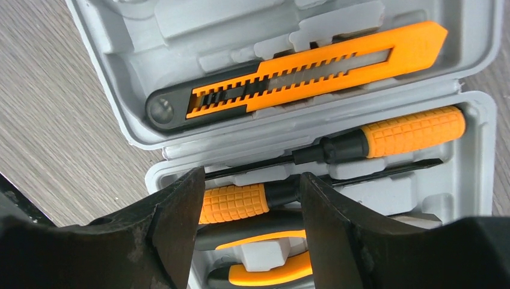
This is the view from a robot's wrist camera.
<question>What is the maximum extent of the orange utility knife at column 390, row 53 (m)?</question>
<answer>0.157 metres end to end.</answer>
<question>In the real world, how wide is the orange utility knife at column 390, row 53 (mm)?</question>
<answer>I'd put it at 23 millimetres.</answer>
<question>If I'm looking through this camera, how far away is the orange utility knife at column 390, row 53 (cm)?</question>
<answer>Approximately 12.9 centimetres.</answer>
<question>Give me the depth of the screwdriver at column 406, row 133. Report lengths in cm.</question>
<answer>It's about 13.9 centimetres away.</answer>
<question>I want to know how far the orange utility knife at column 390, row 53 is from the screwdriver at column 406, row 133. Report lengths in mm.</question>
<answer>Looks like 43 millimetres.</answer>
